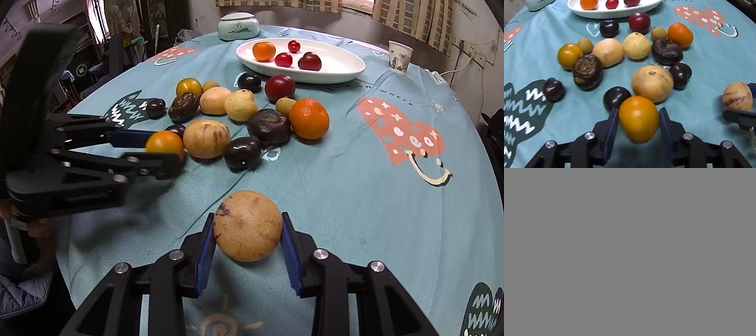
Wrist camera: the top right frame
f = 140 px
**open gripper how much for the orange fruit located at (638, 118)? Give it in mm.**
34

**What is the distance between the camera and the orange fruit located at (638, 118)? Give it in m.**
0.104

